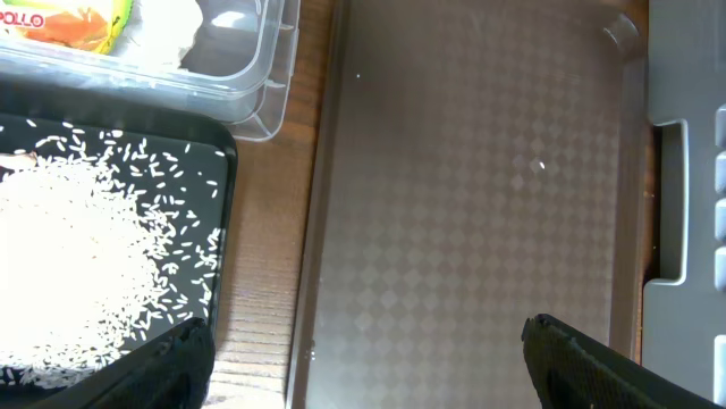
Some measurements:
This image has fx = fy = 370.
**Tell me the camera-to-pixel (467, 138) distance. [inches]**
12

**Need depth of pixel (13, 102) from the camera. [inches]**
9

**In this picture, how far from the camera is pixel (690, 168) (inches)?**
13

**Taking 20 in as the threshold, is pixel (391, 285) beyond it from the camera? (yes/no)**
no

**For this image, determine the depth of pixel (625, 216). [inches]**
14

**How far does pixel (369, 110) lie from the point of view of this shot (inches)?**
11

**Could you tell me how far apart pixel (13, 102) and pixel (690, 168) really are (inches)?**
20

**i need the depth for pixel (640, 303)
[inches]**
13

